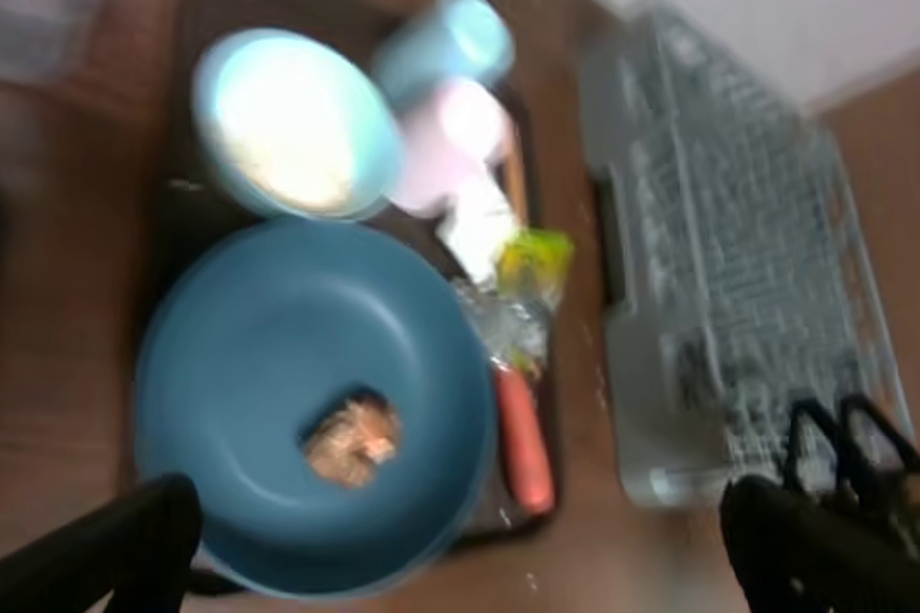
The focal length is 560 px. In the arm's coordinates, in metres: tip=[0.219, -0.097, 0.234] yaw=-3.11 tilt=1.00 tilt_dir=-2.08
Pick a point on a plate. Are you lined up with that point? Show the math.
Plate: at (258, 341)
Where the gripper would land, going straight down: (157, 502)
Error right in the image ≈ 0.036 m
Error up in the image ≈ 0.089 m
Image right, in the arm's axes = (cos(yaw), sin(yaw)) = (cos(-3.11), sin(-3.11)) = (-1.000, -0.032)
Image up, in the arm's axes = (-sin(yaw), cos(yaw)) = (0.032, -1.000)
Move = error right * image right + error up * image up = 0.036 * (-1.000, -0.032) + 0.089 * (0.032, -1.000) = (-0.033, -0.090) m
Goal = tip + move = (0.219, -0.097) + (-0.033, -0.090) = (0.186, -0.187) m
Distance to move = sqrt((-0.033)^2 + (-0.090)^2) = 0.096 m
Lined up (within 0.02 m)? 0.096 >= 0.02, so no
